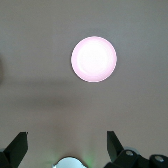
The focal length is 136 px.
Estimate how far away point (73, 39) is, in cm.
59.9
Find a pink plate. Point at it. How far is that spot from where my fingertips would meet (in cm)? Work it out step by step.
Where the fingertips would meet: pixel (67, 133), depth: about 16.4 cm
Pink plate: pixel (93, 58), depth: about 60.4 cm
Forward = object depth - fingertip depth = 60.4 - 16.4 = 44.0 cm
Right of the fingertips: about 8.9 cm
Down from the fingertips: about -17.4 cm
Total distance = sqrt(forward^2 + right^2 + down^2) = sqrt(44.0^2 + 8.9^2 + (-17.4)^2) = 48.1 cm
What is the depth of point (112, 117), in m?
0.664
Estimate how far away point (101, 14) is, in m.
0.578
